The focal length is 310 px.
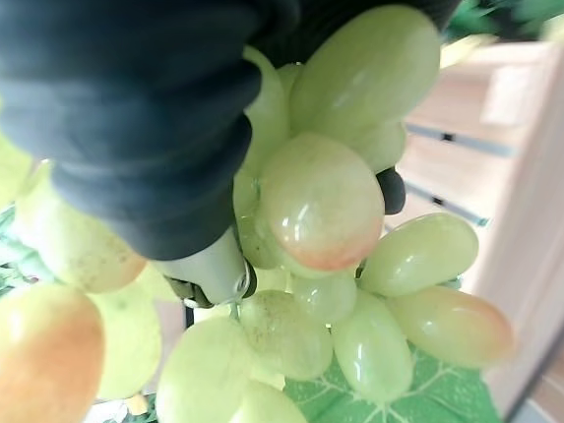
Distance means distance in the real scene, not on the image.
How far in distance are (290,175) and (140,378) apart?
3.29 inches

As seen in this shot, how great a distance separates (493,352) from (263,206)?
8.4cm

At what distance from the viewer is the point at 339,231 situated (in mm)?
71

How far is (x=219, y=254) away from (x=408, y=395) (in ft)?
0.262

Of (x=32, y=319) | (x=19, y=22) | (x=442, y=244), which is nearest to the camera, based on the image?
(x=19, y=22)

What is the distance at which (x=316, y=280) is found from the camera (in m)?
0.091

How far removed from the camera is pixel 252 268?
0.320 ft

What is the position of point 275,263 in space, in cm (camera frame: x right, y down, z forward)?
(-0.2, 1.6, 9.3)

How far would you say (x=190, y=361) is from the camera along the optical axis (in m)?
0.086

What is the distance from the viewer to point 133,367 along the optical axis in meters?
0.095

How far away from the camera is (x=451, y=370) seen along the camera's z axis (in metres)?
0.101

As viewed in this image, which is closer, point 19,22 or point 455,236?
point 19,22

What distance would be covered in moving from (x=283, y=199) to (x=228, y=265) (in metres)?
0.022

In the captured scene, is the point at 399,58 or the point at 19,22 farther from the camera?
the point at 399,58

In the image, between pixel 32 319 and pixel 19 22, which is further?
pixel 32 319

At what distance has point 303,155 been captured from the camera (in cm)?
7.4

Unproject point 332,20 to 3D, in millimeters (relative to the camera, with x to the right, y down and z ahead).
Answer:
(12, -46, 78)

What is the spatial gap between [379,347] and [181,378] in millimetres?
59

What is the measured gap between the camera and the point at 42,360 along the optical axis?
66mm

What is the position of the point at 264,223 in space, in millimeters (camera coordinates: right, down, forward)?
(-5, 3, 83)

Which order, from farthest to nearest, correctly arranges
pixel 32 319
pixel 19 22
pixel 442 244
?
pixel 442 244, pixel 32 319, pixel 19 22

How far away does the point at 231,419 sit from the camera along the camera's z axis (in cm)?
8.9

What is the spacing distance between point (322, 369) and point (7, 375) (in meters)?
0.080
